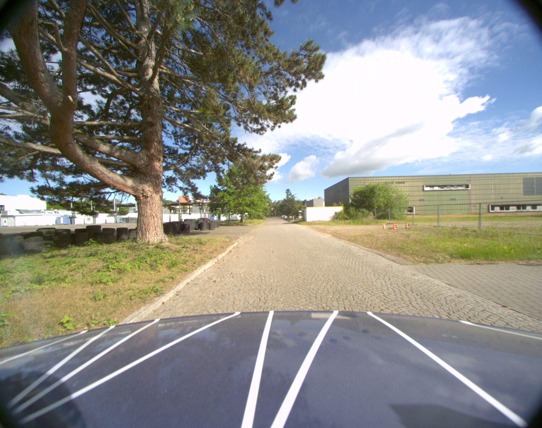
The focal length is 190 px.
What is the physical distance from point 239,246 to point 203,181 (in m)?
7.79

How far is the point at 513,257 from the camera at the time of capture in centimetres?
584

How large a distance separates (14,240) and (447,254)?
56.9 ft

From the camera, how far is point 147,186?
7566 mm

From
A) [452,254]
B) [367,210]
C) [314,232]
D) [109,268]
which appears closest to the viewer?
[109,268]

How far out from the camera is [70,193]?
397 inches

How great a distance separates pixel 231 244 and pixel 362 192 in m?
30.2

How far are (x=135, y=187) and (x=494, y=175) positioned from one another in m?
71.1

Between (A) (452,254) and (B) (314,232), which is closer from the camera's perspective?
(A) (452,254)

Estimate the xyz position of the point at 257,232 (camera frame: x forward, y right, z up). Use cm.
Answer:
(1906, -141, -163)

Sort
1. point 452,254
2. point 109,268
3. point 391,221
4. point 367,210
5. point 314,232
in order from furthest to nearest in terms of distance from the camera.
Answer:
1. point 367,210
2. point 391,221
3. point 314,232
4. point 452,254
5. point 109,268

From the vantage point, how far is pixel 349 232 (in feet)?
52.3

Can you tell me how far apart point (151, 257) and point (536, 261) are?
11832mm

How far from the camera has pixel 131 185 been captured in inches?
284

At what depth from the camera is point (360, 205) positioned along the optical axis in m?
35.2

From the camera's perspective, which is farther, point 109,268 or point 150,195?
point 150,195

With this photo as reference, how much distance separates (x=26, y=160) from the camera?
6238 mm

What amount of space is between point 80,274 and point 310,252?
24.2ft

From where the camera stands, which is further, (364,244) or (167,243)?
(364,244)

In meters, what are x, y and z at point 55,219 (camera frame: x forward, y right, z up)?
(68.39, -77.78, -1.24)

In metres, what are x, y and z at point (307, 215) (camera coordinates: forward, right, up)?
(32.58, 6.12, 0.12)

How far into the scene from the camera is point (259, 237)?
14514mm

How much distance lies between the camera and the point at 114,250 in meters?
7.60
